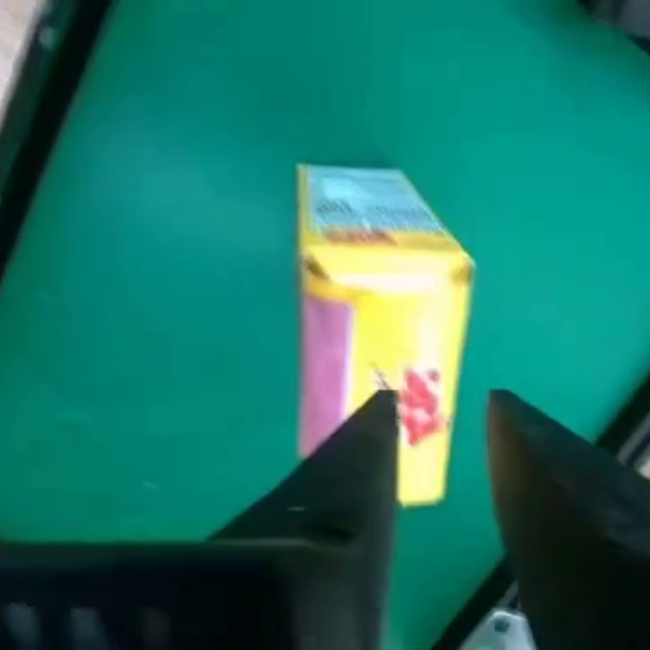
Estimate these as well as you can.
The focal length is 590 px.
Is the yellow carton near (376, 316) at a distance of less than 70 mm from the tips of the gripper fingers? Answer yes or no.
Yes.

